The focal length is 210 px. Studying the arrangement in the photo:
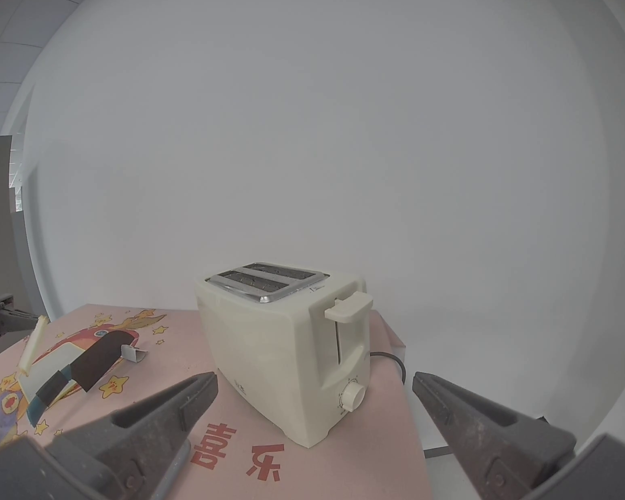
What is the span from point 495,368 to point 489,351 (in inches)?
2.89

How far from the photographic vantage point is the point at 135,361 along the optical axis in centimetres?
32.0

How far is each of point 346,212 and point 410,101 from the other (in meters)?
0.285

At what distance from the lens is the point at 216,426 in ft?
0.674

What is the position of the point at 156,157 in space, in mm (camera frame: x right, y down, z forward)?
(-420, -261, 479)

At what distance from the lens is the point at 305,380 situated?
16.1cm

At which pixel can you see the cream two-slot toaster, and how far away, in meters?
[284, 344], 0.161 meters

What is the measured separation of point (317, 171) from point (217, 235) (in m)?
0.272

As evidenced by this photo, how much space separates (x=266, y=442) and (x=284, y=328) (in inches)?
6.53

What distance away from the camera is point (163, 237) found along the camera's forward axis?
1.657 ft

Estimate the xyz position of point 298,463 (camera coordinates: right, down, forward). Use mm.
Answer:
(-16, 224, 157)

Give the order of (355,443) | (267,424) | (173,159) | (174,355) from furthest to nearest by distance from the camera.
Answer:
1. (173,159)
2. (174,355)
3. (267,424)
4. (355,443)

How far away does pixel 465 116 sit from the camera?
368mm

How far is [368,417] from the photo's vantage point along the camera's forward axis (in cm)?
21.0

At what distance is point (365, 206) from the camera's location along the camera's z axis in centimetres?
42.9

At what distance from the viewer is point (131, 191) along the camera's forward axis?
50.4 cm

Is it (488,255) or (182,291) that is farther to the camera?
(182,291)
